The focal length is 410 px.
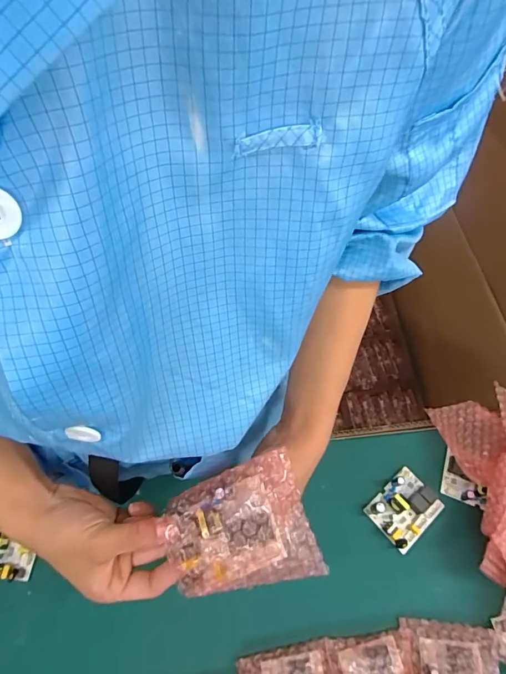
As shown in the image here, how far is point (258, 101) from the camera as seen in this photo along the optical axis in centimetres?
16.1

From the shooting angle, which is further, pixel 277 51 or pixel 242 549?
pixel 242 549

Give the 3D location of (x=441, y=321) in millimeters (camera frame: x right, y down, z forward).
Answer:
(372, -30, 817)

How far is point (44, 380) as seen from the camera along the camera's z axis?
7.11 inches

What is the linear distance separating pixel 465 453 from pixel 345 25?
51.4 centimetres

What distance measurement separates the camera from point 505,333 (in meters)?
0.65

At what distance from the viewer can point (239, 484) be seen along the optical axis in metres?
0.32

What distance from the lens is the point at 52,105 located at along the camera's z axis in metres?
0.13

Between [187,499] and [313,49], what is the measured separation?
299 mm

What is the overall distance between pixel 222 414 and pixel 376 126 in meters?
0.19

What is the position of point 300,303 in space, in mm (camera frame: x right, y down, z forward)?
(27, -19, 235)

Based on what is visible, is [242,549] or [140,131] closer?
[140,131]

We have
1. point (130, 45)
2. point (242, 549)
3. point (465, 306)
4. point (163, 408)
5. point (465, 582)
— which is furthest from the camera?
point (465, 306)

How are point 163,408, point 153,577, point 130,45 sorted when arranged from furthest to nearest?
point 153,577
point 163,408
point 130,45

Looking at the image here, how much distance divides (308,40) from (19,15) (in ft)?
0.31

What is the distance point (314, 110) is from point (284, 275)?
3.15 inches

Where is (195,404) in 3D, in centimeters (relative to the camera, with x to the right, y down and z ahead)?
(-3.7, 4.3, 26.6)

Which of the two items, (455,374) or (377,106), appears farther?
(455,374)

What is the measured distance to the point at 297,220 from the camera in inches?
7.86

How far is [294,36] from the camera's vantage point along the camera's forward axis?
148 mm

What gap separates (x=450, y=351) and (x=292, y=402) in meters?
0.54

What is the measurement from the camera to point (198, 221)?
19.8 cm

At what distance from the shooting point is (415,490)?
0.52 m
